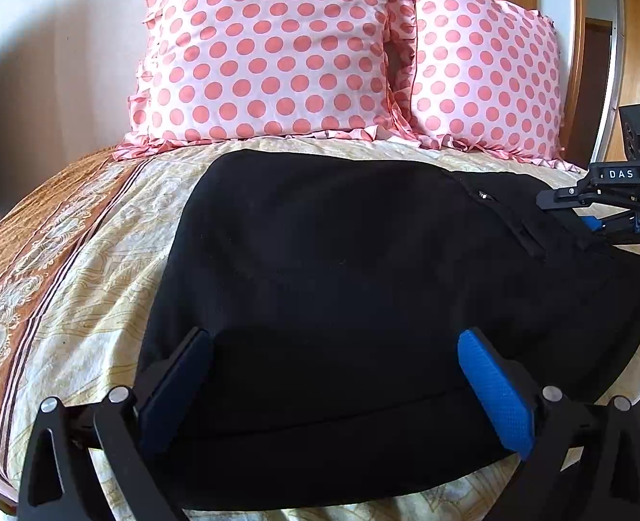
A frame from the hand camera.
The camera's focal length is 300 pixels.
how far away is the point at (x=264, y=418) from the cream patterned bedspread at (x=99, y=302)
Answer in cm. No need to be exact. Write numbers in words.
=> Thirteen centimetres
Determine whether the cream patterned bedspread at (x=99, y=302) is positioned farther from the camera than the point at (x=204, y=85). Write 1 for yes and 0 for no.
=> 0
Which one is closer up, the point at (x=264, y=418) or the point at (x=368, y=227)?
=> The point at (x=264, y=418)
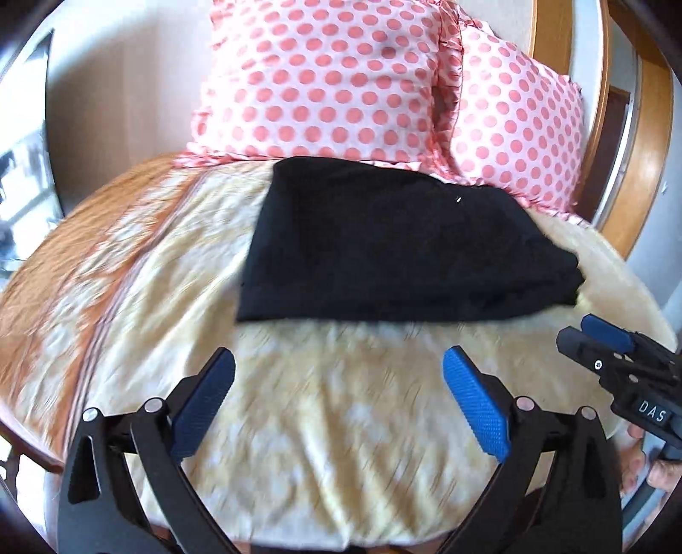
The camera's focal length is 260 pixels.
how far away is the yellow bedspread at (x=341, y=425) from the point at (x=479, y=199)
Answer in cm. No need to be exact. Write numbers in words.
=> Thirty-two centimetres
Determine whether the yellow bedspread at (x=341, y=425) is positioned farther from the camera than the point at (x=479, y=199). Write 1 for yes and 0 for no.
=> 0
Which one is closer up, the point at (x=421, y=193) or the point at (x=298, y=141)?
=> The point at (x=421, y=193)
